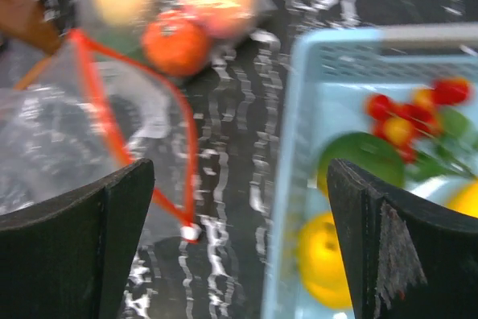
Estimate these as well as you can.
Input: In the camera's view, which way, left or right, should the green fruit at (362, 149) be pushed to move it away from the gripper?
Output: right
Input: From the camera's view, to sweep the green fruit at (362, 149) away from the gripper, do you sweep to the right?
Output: yes
